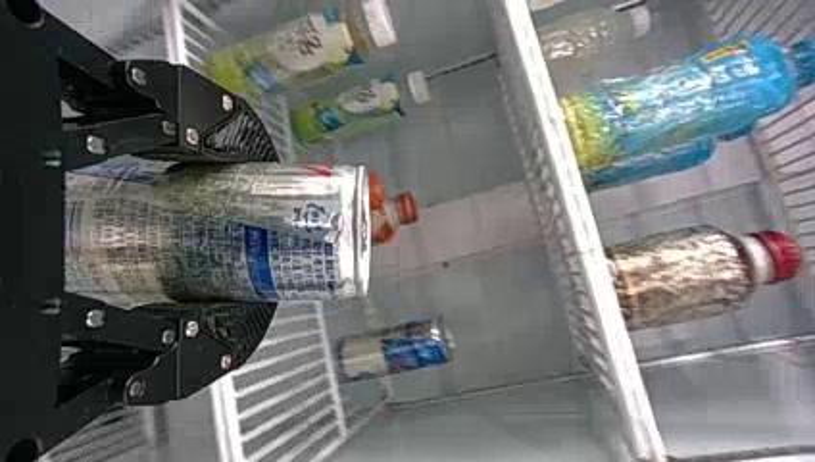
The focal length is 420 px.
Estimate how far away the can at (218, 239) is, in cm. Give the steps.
True size ~ 5.0 cm
Endpoints: (218, 164), (218, 299)
Size in the image = 299 - 164 = 135 px
Depth = focal length * true size / size in the image = 420 * 5.0 / 135 = 15.6 cm
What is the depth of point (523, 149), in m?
0.587
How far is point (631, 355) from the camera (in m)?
0.242
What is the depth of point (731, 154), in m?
0.530
